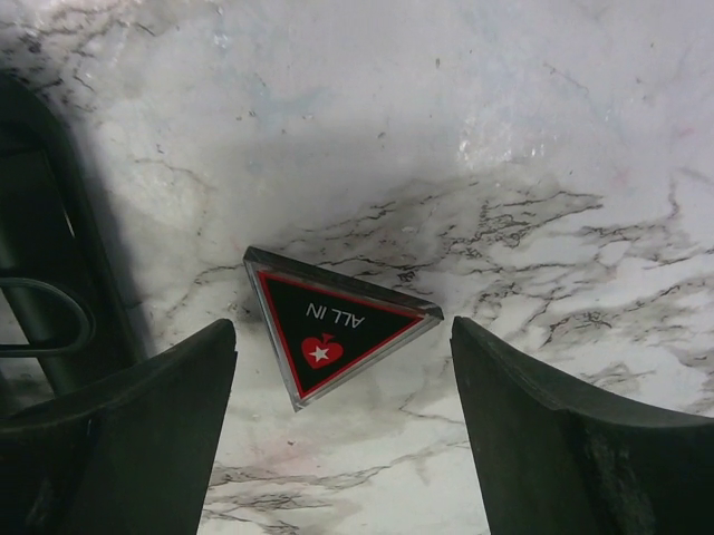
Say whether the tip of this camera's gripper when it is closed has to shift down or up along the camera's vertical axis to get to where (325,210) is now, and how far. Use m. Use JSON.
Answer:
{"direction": "up", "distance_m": 0.039}

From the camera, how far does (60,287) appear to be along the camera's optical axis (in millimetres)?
119

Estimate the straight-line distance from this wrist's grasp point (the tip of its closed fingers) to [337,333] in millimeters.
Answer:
7

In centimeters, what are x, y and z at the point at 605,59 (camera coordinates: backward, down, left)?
(-11.8, -5.8, -6.7)

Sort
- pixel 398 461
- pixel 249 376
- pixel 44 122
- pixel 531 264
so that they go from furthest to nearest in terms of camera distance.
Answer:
pixel 398 461 > pixel 249 376 > pixel 531 264 > pixel 44 122

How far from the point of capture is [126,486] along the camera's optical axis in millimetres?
79

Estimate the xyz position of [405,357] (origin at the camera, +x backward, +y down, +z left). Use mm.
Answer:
(-171, 34, -18)

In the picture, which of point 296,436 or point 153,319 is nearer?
point 153,319

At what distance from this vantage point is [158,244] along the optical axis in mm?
141

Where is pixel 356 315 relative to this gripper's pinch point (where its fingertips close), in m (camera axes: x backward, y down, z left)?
(-0.002, -0.004, -0.004)

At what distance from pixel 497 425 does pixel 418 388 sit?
83 millimetres

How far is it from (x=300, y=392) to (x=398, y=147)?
0.322ft

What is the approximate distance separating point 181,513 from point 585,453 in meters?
0.090

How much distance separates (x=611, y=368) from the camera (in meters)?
0.179

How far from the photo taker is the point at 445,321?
0.535ft

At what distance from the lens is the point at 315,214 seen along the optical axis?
13.9cm

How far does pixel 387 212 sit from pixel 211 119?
5.8 cm

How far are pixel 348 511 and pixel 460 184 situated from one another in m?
0.180

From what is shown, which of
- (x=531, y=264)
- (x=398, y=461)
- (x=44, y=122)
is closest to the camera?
(x=44, y=122)

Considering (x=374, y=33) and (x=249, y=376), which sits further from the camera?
(x=249, y=376)

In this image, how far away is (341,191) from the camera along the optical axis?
135mm

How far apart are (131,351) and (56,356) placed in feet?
0.075

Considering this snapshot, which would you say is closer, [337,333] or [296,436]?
[337,333]

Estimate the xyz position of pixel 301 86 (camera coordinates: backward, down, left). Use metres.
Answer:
(-0.119, -0.050, 0.016)

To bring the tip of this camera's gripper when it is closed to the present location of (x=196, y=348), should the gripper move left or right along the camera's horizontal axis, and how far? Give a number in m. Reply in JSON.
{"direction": "left", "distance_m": 0.037}

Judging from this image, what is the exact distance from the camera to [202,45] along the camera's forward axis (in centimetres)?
11.3

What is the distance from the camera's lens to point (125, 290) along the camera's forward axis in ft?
0.492
